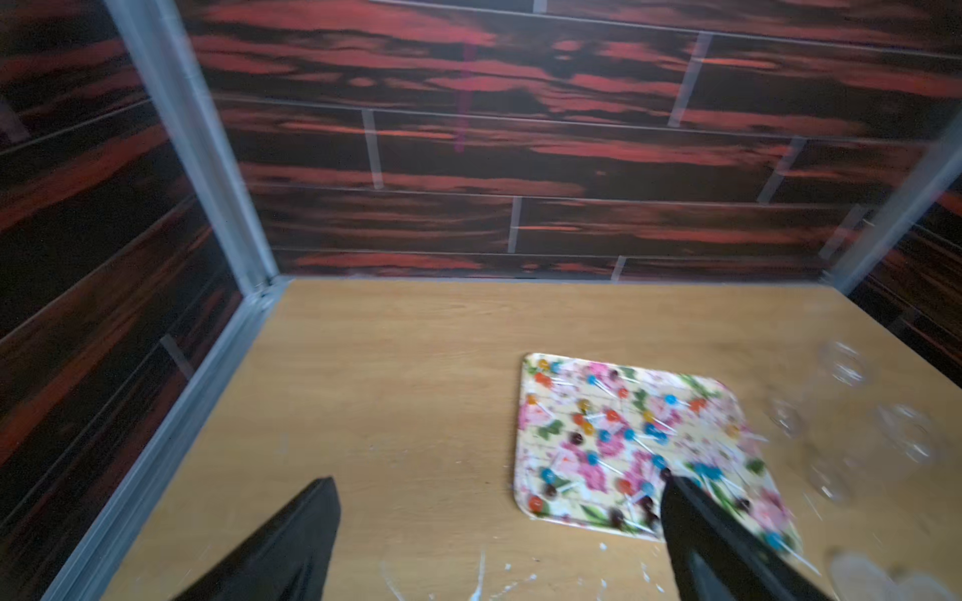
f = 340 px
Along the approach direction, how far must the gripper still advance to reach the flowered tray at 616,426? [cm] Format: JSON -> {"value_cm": 25.7}
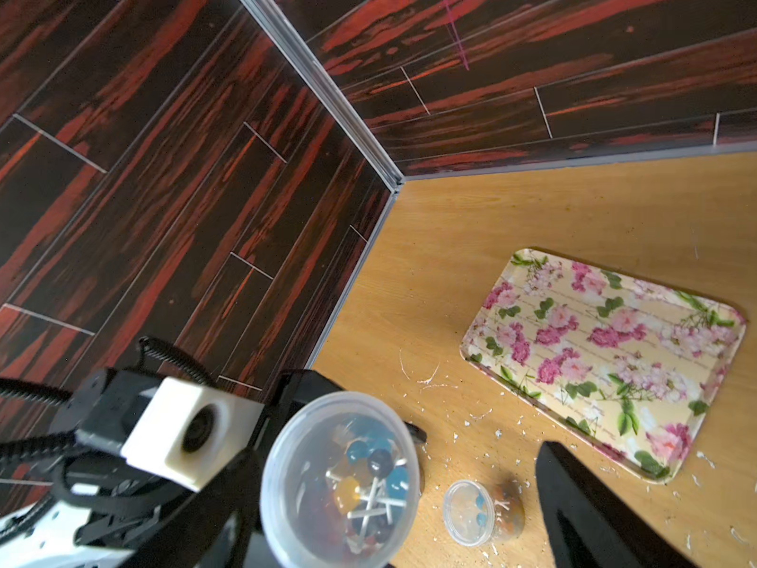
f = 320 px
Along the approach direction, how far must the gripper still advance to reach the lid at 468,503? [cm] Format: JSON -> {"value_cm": 14.2}
